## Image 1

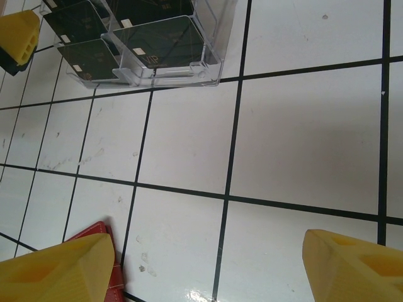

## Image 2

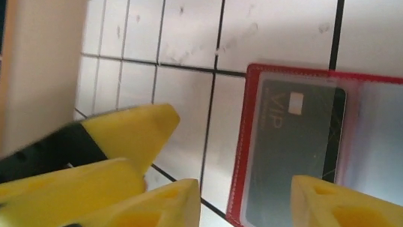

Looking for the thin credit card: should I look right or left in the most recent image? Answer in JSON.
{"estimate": "right"}
